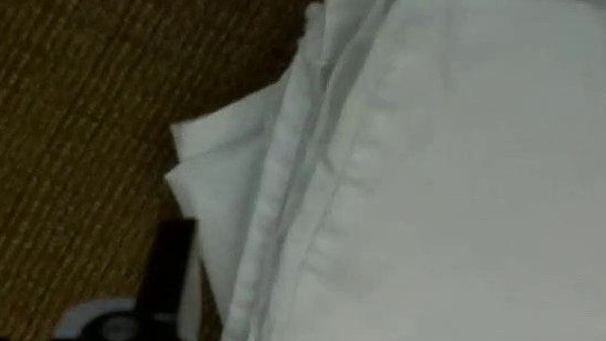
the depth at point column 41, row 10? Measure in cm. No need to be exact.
24 cm
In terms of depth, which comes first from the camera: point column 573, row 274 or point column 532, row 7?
Point column 532, row 7
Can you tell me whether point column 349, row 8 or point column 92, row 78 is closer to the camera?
Point column 349, row 8
